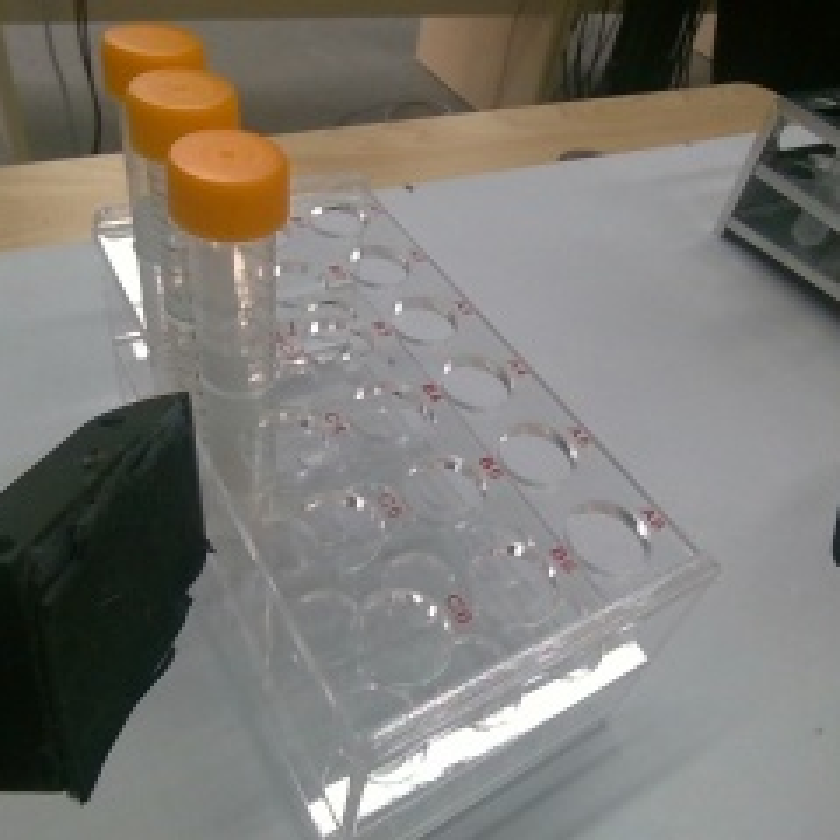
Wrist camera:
Input: From the camera, how far is the orange cap at (x=225, y=166)?
[A] 0.082 m [B] 0.200 m [C] 0.128 m
Output: [C]
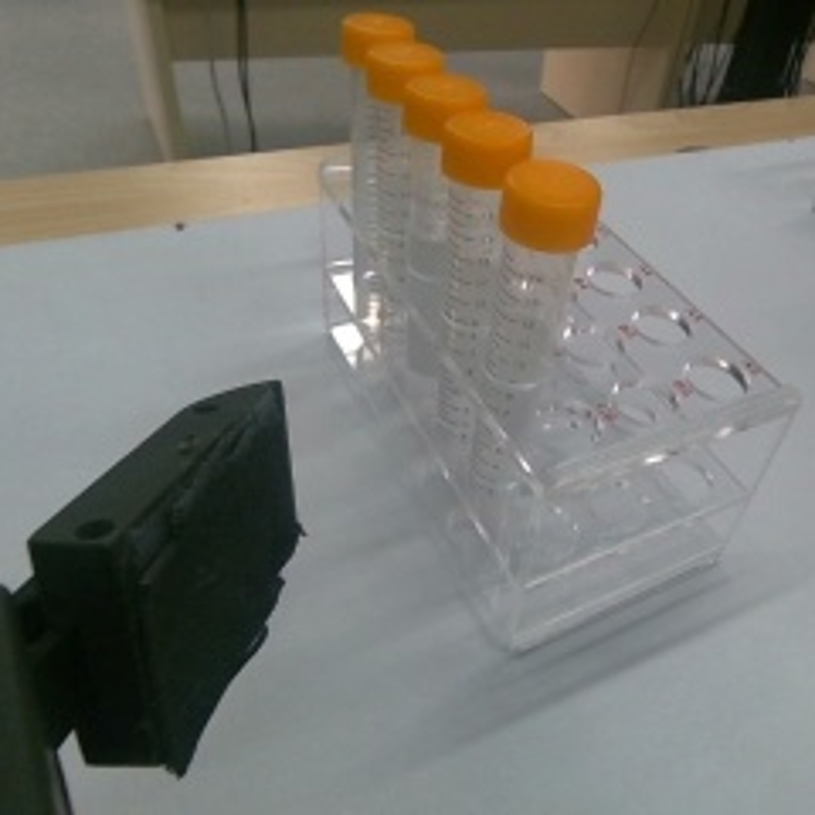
Input: From the camera, how far is the orange cap at (x=551, y=208)?
[A] 0.073 m [B] 0.148 m
Output: [B]
